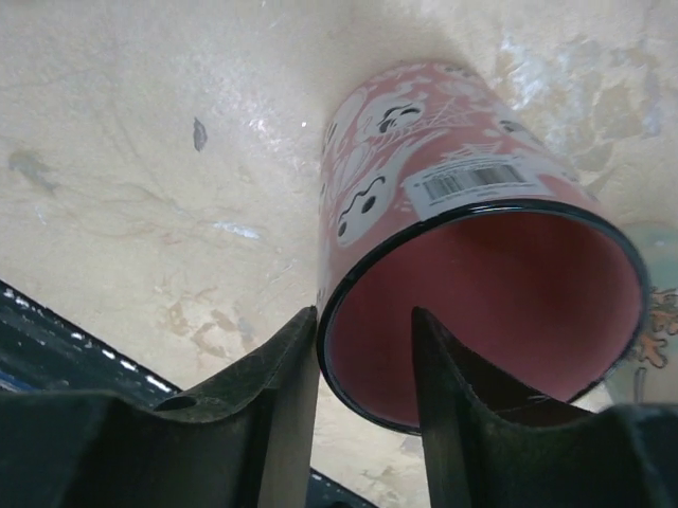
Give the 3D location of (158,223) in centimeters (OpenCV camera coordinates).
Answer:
(-8.8, -1.5, 23.1)

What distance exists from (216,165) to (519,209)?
0.504 ft

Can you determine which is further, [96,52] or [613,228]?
[96,52]

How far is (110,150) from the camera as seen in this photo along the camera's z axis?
0.208 m

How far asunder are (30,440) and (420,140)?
11.0 cm

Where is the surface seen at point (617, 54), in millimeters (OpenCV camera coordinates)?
(117, -84, 185)

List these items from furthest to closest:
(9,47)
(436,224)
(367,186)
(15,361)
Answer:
1. (15,361)
2. (9,47)
3. (367,186)
4. (436,224)

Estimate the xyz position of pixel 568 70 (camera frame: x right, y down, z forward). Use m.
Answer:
(0.098, -0.078, 0.189)

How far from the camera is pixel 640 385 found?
18.3 centimetres

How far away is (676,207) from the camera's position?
0.230 metres

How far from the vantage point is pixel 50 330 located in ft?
0.878

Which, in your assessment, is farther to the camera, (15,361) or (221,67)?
(15,361)

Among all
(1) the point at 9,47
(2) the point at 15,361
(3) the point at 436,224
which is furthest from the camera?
(2) the point at 15,361

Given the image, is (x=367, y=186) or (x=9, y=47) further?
(x=9, y=47)

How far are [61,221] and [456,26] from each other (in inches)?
7.88

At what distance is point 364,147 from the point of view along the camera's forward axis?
14.2cm

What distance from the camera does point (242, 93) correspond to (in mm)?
194

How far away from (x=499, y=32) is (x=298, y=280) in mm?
154

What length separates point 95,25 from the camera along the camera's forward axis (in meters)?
0.179

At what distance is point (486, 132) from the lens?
122 mm

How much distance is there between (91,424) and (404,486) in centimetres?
41.7

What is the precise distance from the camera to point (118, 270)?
0.248 m

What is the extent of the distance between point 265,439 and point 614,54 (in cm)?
20.4
